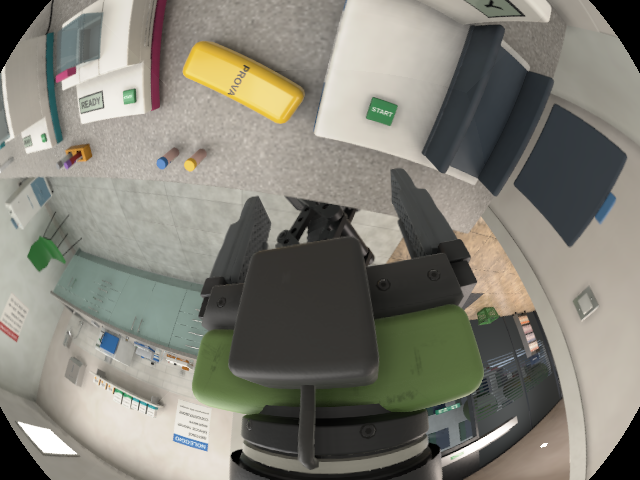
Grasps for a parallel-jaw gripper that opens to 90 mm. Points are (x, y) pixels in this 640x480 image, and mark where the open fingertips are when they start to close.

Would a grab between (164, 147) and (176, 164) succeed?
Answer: Yes

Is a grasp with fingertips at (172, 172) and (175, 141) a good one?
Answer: Yes

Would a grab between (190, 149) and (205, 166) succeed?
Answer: Yes

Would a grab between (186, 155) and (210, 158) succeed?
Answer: Yes

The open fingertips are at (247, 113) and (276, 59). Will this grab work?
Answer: Yes

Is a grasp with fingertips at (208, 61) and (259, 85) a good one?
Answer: No

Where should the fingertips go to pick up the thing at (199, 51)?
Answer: [[232, 101], [259, 54]]

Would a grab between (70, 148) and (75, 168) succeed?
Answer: Yes

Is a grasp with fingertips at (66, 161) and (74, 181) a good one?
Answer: No

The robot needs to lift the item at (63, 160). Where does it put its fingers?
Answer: [[61, 153], [79, 163]]

